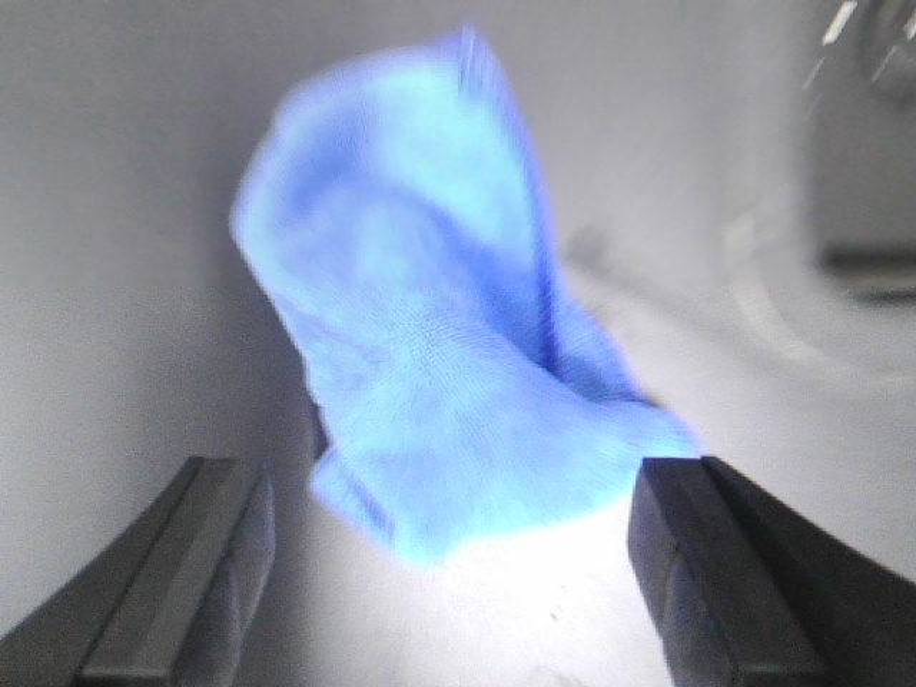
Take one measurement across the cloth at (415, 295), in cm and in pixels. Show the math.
Real size: about 16.0 cm
Opposite edges: (304, 85), (537, 525)
Apparent size = sqrt((537 - 304)^2 + (525 - 85)^2) = 498 px
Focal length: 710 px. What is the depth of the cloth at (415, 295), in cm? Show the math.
Distance from the camera = focal length * real size / apparent size = 710 * 16.0 / 498 = 22.8 cm
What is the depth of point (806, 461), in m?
0.241
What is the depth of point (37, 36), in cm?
22.1
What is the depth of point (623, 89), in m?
0.227
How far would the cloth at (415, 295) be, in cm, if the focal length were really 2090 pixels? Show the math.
Distance from the camera = focal length * real size / apparent size = 2090 * 16.0 / 498 = 67.1 cm
